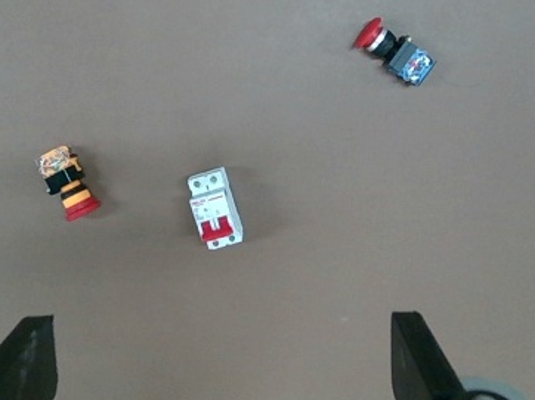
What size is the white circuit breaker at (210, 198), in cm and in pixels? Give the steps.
Physical size: about 7.6 cm
Endpoints: (203, 173), (225, 245)
Size in the image = sqrt((225 - 203)^2 + (245 - 173)^2) = 75 px
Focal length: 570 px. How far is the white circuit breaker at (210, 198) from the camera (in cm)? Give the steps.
Depth = focal length * physical size / size in the image = 570 * 7.6 / 75 = 57.8 cm
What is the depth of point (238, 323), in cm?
63.7
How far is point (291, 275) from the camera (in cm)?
63.2
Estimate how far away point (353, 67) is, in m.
0.61
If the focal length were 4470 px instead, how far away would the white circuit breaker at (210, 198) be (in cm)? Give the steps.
Depth = focal length * physical size / size in the image = 4470 * 7.6 / 75 = 453.0 cm
